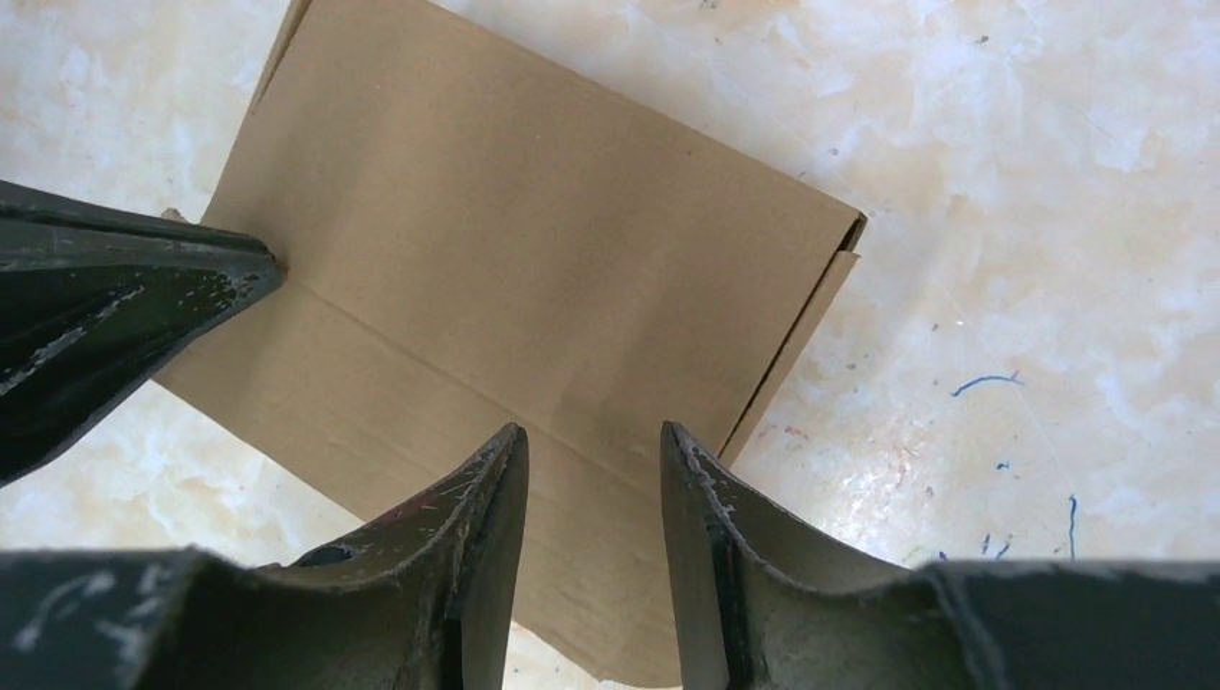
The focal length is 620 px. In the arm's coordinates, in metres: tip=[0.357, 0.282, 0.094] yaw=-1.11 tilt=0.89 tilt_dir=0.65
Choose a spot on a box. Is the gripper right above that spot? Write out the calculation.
Box: at (566, 273)
Spot straight below the gripper: (612, 424)
Offset right in the picture ≈ -0.014 m
Offset up in the picture ≈ 0.042 m
Picture right, in the arm's axes = (cos(yaw), sin(yaw)) = (cos(-1.11), sin(-1.11)) = (0.445, -0.896)
Picture up, in the arm's axes = (-sin(yaw), cos(yaw)) = (0.896, 0.445)
Move = offset right · picture right + offset up · picture up = -0.014 · (0.445, -0.896) + 0.042 · (0.896, 0.445) = (0.031, 0.031) m
Goal = tip + move = (0.357, 0.282) + (0.031, 0.031) = (0.388, 0.313) m
Length of the move = √(0.031² + 0.031²) = 0.044 m
Lined up (within 0.02 m)? 0.044 ≥ 0.02, so no
